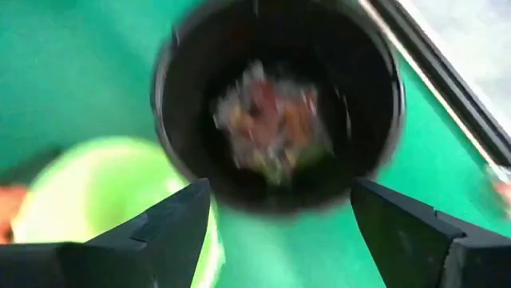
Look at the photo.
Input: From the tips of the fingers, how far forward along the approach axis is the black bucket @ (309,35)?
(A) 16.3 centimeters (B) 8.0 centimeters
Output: A
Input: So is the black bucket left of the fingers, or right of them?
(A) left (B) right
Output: B
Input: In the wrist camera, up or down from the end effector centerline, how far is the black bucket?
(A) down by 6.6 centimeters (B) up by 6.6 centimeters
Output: B
